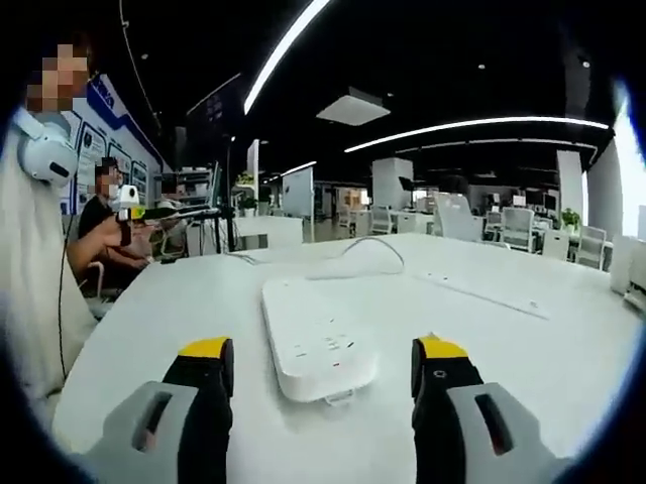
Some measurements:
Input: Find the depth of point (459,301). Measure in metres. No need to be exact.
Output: Close to 0.27 metres.
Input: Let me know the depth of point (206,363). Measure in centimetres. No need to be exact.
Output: It's 7 centimetres away.
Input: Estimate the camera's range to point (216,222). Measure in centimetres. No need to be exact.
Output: The depth is 152 centimetres.
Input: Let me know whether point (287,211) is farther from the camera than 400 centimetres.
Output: no
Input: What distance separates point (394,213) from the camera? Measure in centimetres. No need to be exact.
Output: Depth: 367 centimetres.
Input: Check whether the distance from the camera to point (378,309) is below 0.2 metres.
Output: no
